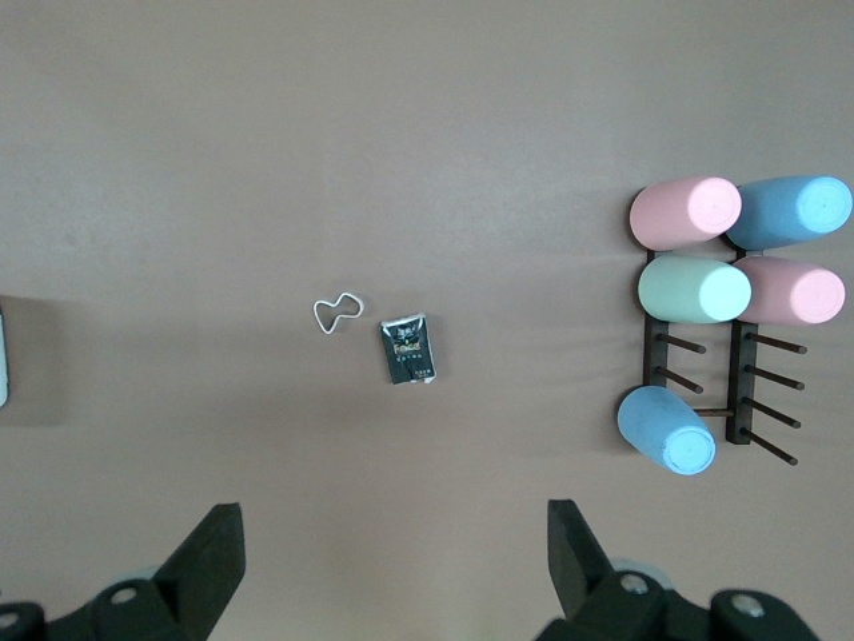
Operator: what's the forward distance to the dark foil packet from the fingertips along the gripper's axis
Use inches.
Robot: around 17 inches
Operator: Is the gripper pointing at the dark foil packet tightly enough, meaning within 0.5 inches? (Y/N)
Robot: N
